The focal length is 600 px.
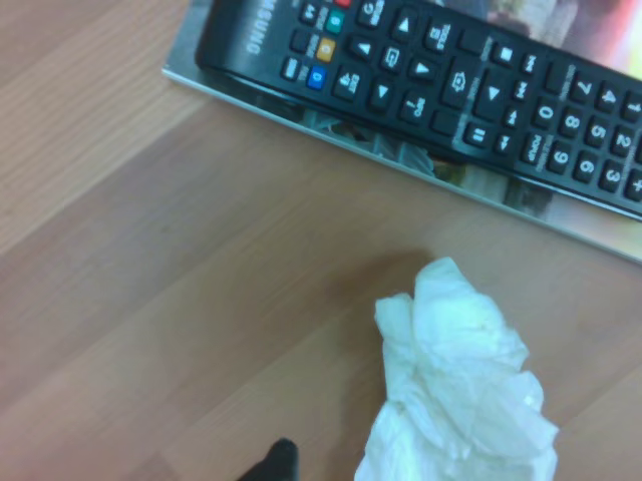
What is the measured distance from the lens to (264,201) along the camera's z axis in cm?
22.6

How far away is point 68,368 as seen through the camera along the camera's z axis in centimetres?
22.1

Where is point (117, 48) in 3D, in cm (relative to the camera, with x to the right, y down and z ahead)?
(-7.6, -7.0, 21.7)

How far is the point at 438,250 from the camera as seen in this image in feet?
0.770

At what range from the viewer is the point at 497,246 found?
23.7 cm

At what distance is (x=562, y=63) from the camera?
8.51 inches

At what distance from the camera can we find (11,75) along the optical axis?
212 millimetres

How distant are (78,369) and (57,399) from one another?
13 mm

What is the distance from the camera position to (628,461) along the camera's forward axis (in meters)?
0.252

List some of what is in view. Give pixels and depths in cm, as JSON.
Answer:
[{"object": "tissue", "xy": [456, 392], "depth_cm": 19.1}, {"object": "Samsung remote", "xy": [441, 84], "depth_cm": 21.1}]

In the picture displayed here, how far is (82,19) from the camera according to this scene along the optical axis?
215 millimetres

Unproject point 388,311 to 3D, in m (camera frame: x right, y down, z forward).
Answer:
(0.021, 0.023, 0.209)

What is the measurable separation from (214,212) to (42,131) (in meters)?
0.065

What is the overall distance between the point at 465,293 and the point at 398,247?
1.66 inches

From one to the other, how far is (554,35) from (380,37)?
71mm
